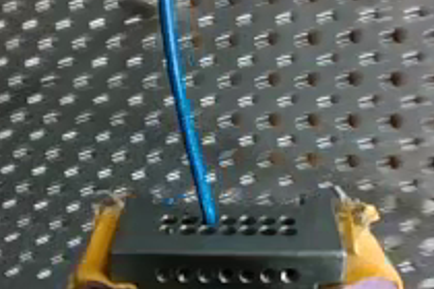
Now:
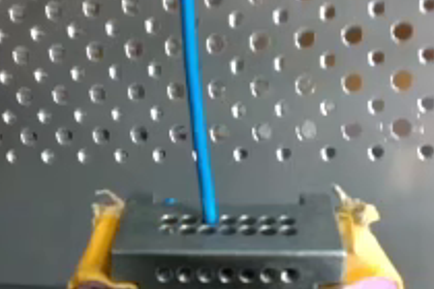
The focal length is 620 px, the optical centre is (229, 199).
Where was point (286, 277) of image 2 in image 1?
moved
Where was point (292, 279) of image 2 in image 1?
moved
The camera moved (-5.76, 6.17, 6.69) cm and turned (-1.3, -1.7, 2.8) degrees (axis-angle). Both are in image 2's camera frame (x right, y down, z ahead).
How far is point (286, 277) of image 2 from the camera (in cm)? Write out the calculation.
Match in image 1: it moved, so can't triangulate
Depth ≈ 11.3 cm
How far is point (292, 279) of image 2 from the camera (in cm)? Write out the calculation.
Match in image 1: it moved, so can't triangulate
Depth ≈ 11.3 cm
